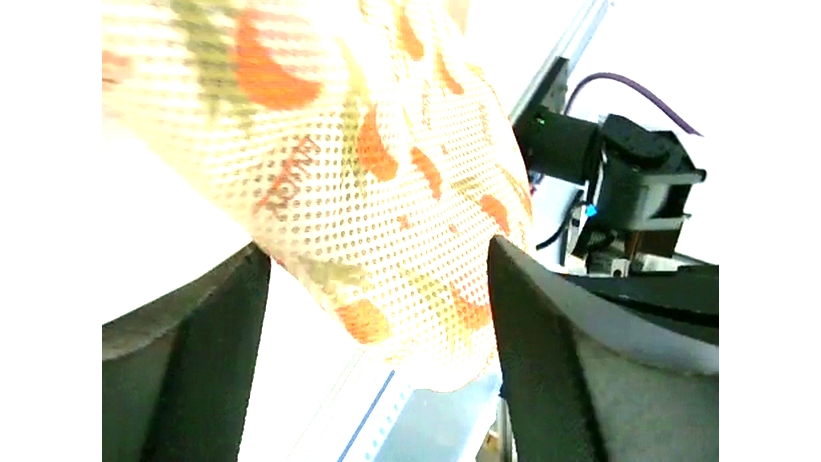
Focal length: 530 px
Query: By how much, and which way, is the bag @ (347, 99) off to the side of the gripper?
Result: Just about 8 mm to the left.
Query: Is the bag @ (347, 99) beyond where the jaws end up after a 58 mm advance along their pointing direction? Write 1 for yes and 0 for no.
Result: 0
